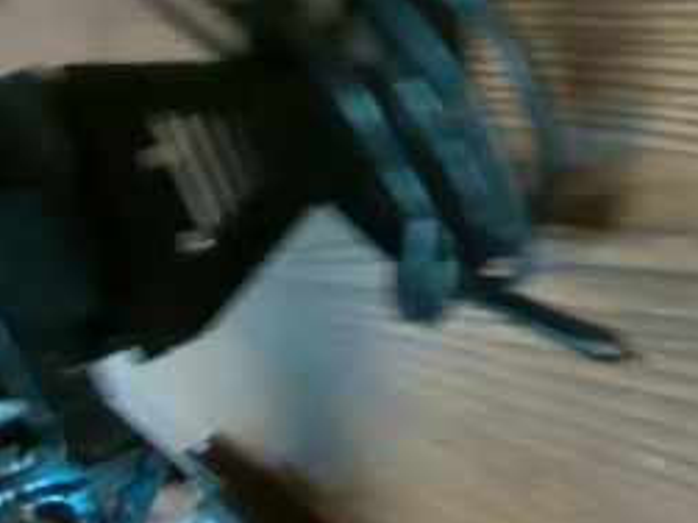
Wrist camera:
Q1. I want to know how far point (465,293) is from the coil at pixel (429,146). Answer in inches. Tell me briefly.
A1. That's roughly 1.5 in.

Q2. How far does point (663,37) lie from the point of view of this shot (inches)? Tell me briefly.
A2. I'd estimate 6.3 in.

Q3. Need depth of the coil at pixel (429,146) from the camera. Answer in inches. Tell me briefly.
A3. Around 8.1 in.

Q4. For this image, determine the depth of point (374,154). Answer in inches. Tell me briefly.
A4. 8.4 in from the camera.

